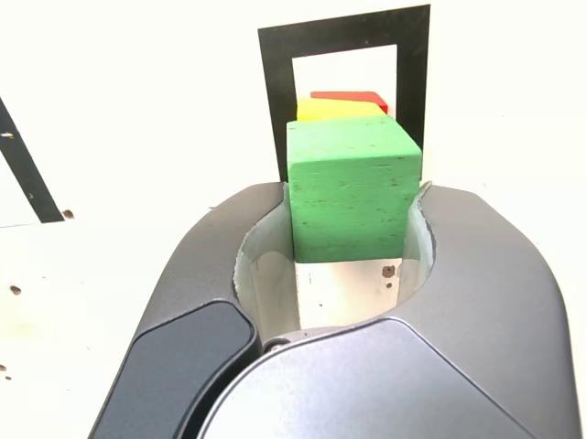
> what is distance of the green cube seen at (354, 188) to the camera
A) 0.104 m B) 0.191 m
A)
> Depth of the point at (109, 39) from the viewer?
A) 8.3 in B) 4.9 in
A)
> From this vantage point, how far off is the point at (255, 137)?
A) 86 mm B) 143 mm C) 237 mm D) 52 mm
C)
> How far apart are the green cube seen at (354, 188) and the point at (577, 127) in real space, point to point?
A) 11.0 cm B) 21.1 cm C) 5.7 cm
B)
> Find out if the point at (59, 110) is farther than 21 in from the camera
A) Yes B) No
B)
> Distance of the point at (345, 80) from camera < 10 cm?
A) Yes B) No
B)
